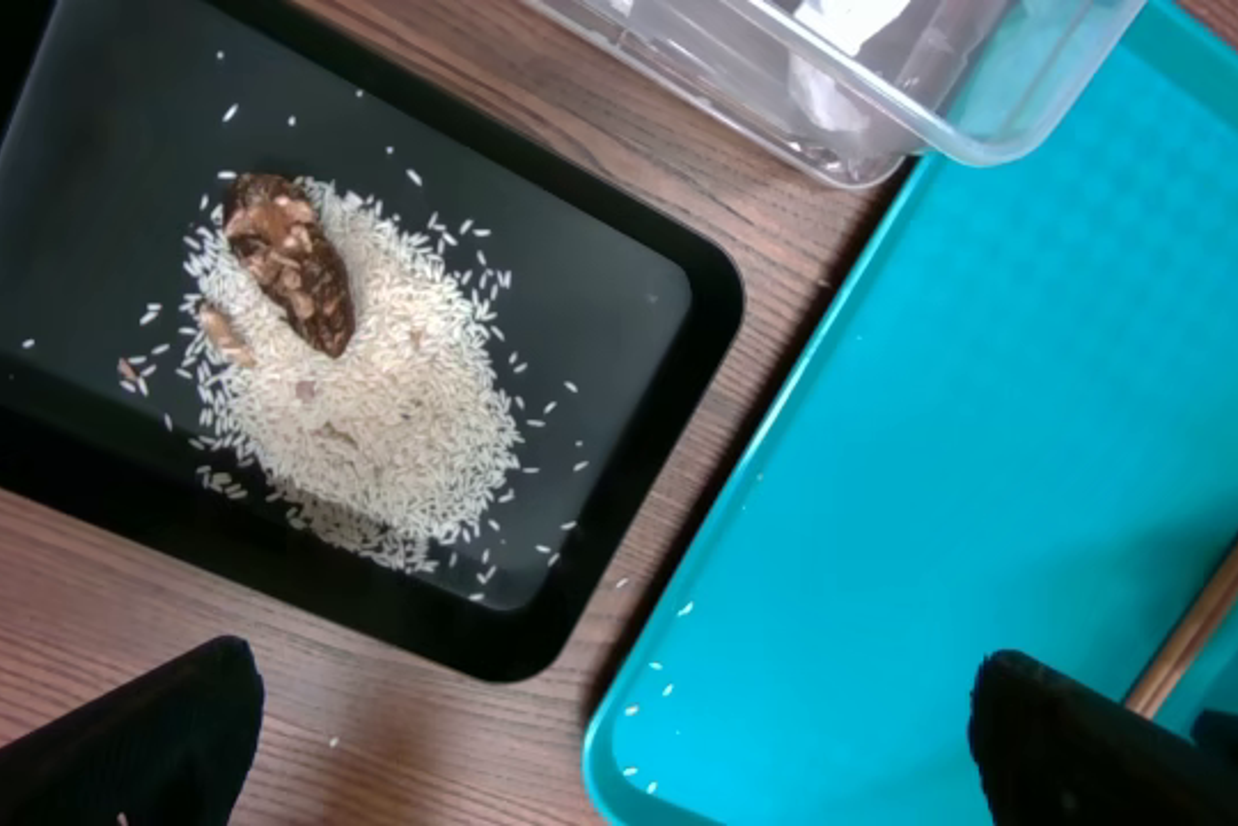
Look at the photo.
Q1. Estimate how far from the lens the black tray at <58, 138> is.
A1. Somewhere near 25.9 cm.

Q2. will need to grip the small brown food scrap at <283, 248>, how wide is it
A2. roughly 2.7 cm

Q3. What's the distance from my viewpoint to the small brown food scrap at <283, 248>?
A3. About 25.5 cm.

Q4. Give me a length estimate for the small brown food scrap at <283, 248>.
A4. That's around 7.0 cm.

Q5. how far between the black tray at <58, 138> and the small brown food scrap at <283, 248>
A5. Around 9.0 cm.

